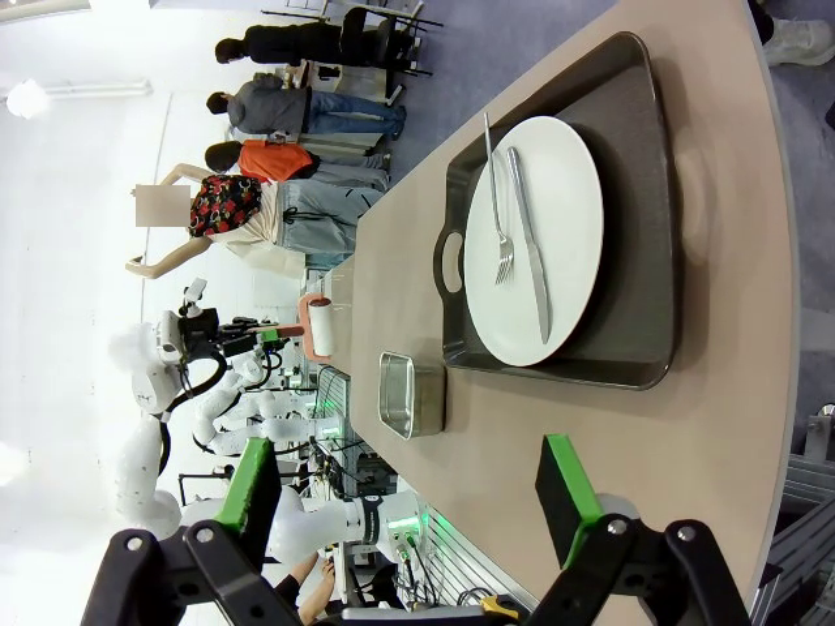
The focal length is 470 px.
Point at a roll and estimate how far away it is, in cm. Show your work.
Position in the image: (320, 309)
Edge pixels: (319, 300), (323, 355)
Size in pixels = sqrt((323 - 319)^2 + (355 - 300)^2) = 55 px
True size: about 10.4 cm
Distance from the camera = focal length * true size / size in pixels = 470 * 10.4 / 55 = 88.9 cm
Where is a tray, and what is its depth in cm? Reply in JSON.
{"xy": [621, 344], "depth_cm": 36.4}
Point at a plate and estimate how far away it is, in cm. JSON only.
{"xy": [557, 166], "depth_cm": 43.2}
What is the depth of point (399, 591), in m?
1.252
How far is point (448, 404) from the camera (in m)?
0.690
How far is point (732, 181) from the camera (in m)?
0.262
